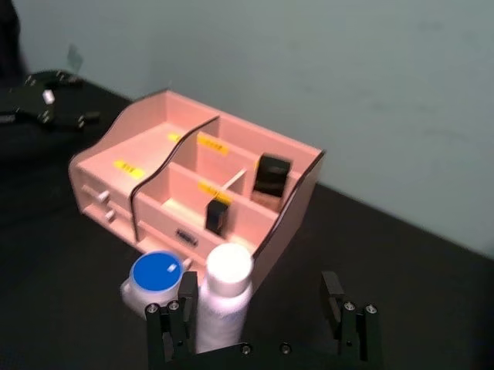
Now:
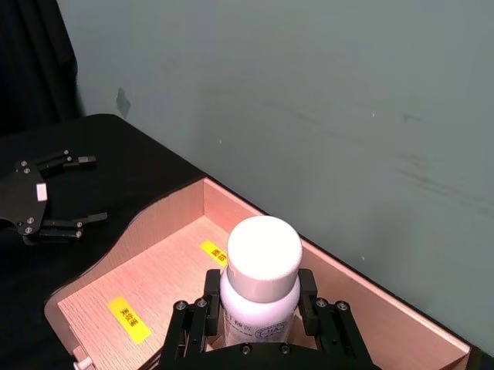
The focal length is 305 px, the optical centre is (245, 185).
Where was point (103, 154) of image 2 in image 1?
[65, 100]
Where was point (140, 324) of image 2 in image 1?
[137, 170]
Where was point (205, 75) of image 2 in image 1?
[155, 28]
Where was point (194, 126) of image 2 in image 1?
[146, 72]
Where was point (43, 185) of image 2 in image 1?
[50, 90]
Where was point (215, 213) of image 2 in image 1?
[175, 118]
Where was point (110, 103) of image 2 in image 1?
[61, 60]
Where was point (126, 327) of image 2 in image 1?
[128, 172]
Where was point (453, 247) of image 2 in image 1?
[327, 132]
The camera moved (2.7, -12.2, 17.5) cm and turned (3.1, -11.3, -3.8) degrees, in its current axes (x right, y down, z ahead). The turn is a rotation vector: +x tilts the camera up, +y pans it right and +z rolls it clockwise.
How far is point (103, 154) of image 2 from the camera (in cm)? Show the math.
Same point in image 1: (65, 100)
Lens distortion: small
Corrected for the turn = (65, 100) rotated by (-3.1, 11.3, 3.8) degrees = (145, 115)
Parallax in x = 145 − 103 = 42 px
Pixels from centre = 145 − 245 = -100 px
Depth = (focal length × move right − pixels from centre × move ahead) ÷ parallax = (305 × 2.7 − (-100) × 17.5) ÷ 42 = (823.5 − (-1750)) ÷ 42 = 2573.5 ÷ 42 = 61.3 cm
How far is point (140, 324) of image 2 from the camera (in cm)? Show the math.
Same point in image 1: (137, 170)
Lens distortion: small
Corrected for the turn = (137, 170) rotated by (-3.1, 11.3, 3.8) degrees = (202, 182)
Parallax in y = 182 − 324 = -142 px
Pixels from centre = 182 − 185 = -3 px
Depth = (focal length × move down − pixels from centre × move ahead) ÷ parallax = (305 × (-12.2) − (-3) × 17.5) ÷ (-142) = (-3721 − (-52.5)) ÷ (-142) = -3668.5 ÷ (-142) = 25.8 cm
